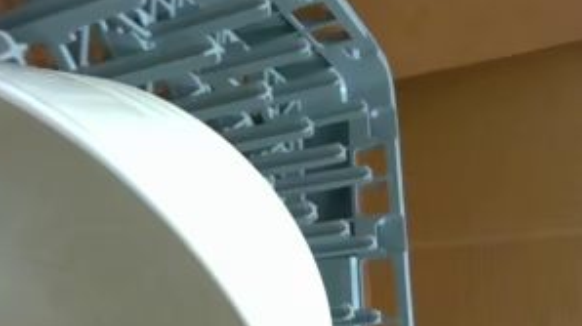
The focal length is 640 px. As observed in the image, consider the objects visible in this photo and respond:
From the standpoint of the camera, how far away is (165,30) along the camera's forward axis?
1.263 feet

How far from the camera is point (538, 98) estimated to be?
0.682m

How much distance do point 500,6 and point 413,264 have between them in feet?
0.966

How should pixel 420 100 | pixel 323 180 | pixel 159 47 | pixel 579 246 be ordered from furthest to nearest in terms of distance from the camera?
pixel 420 100
pixel 579 246
pixel 323 180
pixel 159 47

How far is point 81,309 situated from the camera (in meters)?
0.137

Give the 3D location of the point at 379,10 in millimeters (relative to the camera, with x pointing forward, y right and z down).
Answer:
(559, 78, -131)

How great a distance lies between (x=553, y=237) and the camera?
0.649 meters

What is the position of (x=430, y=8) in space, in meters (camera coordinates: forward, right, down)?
(0.560, 0.122, -0.134)

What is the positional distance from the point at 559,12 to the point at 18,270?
561 millimetres

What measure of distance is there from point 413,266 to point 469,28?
0.877ft

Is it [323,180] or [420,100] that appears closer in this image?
[323,180]

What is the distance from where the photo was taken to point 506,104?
69.4 centimetres

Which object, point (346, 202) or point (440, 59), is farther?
point (440, 59)

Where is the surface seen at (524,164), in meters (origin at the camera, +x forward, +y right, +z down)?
(0.676, 0.253, 0.002)

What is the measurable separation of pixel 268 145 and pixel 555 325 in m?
0.374

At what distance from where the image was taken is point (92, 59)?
1.144ft

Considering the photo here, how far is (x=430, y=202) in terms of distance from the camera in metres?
0.712

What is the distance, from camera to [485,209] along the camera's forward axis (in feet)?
2.246

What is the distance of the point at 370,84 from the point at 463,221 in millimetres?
233

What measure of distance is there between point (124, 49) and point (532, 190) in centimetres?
47.7

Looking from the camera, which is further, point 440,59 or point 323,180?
point 440,59

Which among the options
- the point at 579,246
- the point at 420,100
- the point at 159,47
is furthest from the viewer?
the point at 420,100

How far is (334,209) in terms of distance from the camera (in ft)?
1.731
